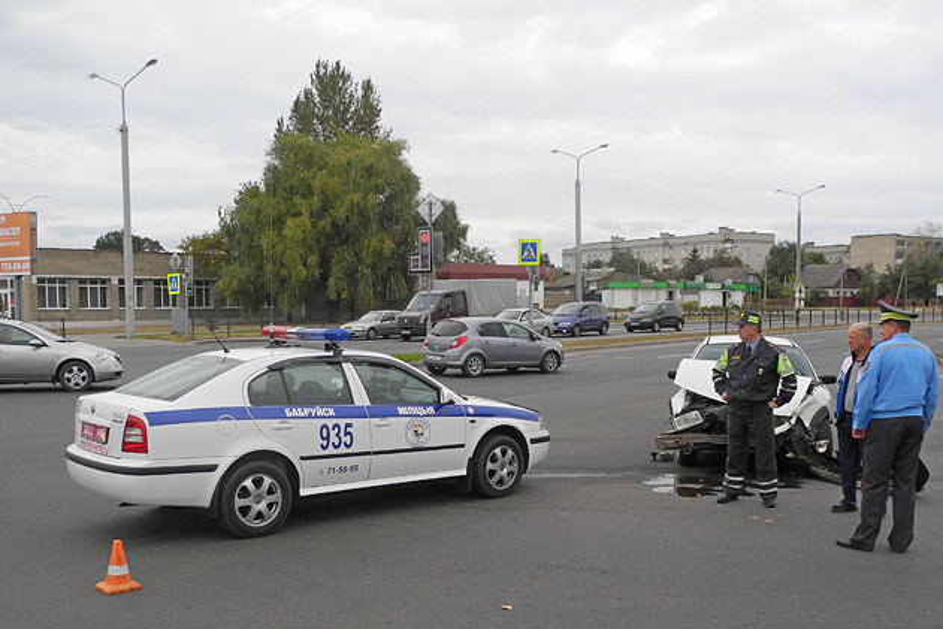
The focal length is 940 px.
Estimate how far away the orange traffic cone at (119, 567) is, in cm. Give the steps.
Edges: (116, 538), (116, 595)
Actual size ≈ 35.4 cm
Size in pixels = 595 − 538 = 57 px
Distance from the camera = focal length × actual size / size in pixels = 940 × 35.4 / 57 = 583.8 cm
